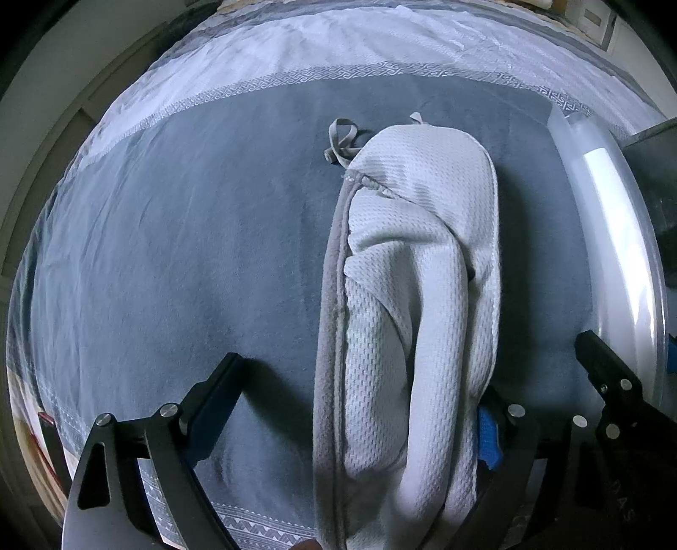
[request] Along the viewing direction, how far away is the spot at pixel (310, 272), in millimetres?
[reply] About 120 millimeters.
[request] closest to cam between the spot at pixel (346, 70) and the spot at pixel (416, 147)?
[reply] The spot at pixel (416, 147).
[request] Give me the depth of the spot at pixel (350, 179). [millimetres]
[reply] About 117 millimeters.
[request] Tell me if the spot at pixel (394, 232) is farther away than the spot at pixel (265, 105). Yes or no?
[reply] No.
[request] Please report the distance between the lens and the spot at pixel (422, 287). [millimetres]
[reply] About 97 millimeters.
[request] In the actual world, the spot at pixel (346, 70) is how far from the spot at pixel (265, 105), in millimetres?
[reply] About 72 millimeters.
